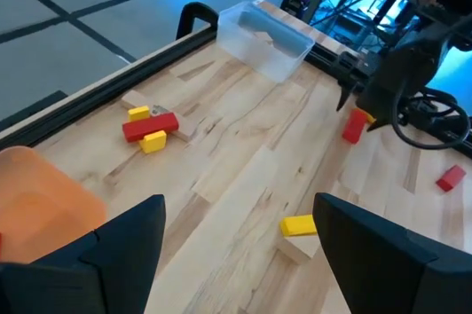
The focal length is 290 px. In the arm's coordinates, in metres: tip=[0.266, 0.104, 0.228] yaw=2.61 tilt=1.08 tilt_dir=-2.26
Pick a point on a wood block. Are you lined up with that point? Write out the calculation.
Wood block: at (134, 99)
Spot straight below the gripper: below the image
Offset right in the image ≈ -0.076 m
Offset up in the image ≈ 0.300 m
Image right, in the arm's axes = (cos(yaw), sin(yaw)) = (cos(2.61), sin(2.61)) = (-0.862, 0.507)
Image up, in the arm's axes = (-sin(yaw), cos(yaw)) = (-0.507, -0.862)
Move = offset right × image right + offset up × image up = -0.076 × (-0.862, 0.507) + 0.300 × (-0.507, -0.862) = (-0.087, -0.297) m
Goal = tip + move = (0.266, 0.104) + (-0.087, -0.297) = (0.179, -0.193) m
Length of the move = √((-0.087)² + (-0.297)²) = 0.309 m
Lined up (within 0.02 m)? 0.309 ≥ 0.02, so no
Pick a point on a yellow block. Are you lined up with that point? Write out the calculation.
Yellow block: at (153, 141)
Spot straight below the gripper: below the image
Offset right in the image ≈ -0.036 m
Offset up in the image ≈ 0.217 m
Image right, in the arm's axes = (cos(yaw), sin(yaw)) = (cos(2.61), sin(2.61)) = (-0.862, 0.507)
Image up, in the arm's axes = (-sin(yaw), cos(yaw)) = (-0.507, -0.862)
Move = offset right × image right + offset up × image up = -0.036 × (-0.862, 0.507) + 0.217 × (-0.507, -0.862) = (-0.079, -0.205) m
Goal = tip + move = (0.266, 0.104) + (-0.079, -0.205) = (0.187, -0.101) m
Length of the move = √((-0.079)² + (-0.205)²) = 0.220 m
Lined up (within 0.02 m)? 0.220 ≥ 0.02, so no
